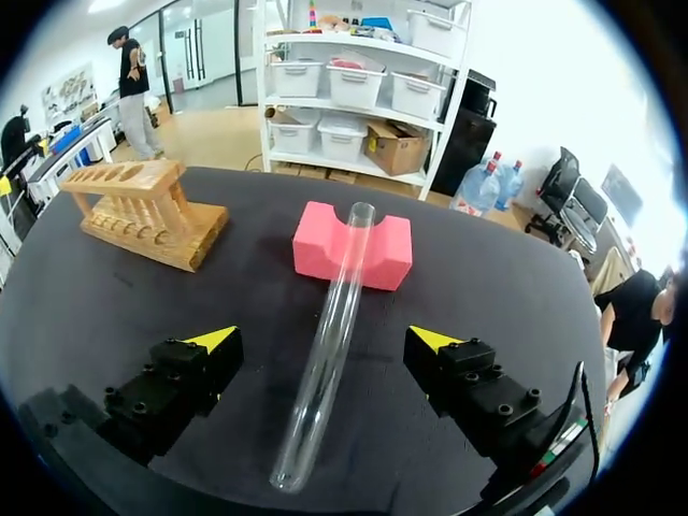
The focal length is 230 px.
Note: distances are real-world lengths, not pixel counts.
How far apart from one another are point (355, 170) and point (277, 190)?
1295 mm

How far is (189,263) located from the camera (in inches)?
6.09

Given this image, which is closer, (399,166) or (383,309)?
(383,309)

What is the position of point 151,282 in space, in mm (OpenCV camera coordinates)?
(-157, 28, 152)

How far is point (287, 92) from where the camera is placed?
1.086 metres

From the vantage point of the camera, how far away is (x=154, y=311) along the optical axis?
0.451 feet

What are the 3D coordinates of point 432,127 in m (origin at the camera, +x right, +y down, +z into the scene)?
(0.595, -0.716, 1.085)

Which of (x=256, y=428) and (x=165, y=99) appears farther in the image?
(x=165, y=99)

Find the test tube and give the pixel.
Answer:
(328, 344)

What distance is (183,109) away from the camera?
9.580ft

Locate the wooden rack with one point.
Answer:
[143,211]

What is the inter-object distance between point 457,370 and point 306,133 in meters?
1.488

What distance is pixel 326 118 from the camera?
4.445 feet

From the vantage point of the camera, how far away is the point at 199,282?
0.160m

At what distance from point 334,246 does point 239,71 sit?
360.8 cm

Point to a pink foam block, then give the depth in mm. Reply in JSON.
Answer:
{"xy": [318, 251], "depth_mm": 153}

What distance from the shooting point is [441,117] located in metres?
1.138

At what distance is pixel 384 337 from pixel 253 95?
12.289 ft

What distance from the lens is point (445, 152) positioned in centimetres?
132.8

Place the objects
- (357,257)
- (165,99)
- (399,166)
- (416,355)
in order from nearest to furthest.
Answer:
(416,355), (357,257), (399,166), (165,99)
